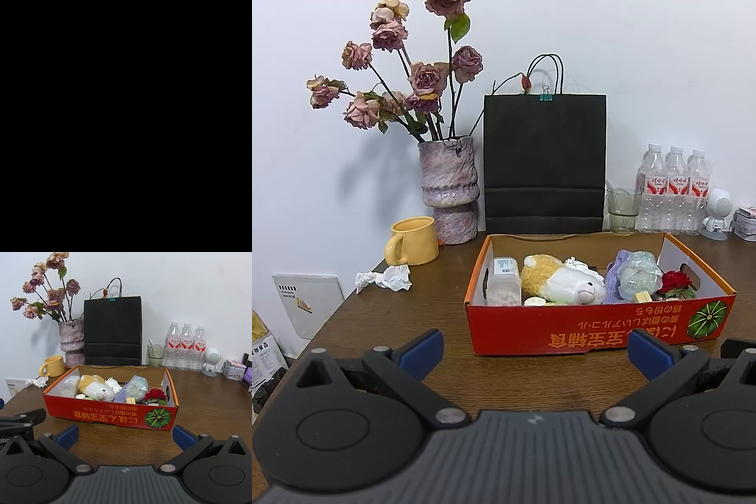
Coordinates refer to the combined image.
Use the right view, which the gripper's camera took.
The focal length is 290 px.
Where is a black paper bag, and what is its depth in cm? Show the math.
Position in the image: (544, 163)
Edges: (483, 164), (606, 164)
Apparent size = 606 - 483 = 123 px
True size ≈ 25.0 cm
Depth = focal length * true size / apparent size = 290 * 25.0 / 123 = 58.9 cm
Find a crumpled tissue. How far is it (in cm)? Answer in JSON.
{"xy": [385, 278], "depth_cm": 47.8}
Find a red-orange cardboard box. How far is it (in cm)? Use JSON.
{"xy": [577, 330], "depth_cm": 30.3}
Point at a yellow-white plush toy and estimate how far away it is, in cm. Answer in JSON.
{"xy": [561, 279], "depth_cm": 37.6}
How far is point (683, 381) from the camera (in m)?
0.071
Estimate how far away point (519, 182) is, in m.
0.584
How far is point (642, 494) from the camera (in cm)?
3.5
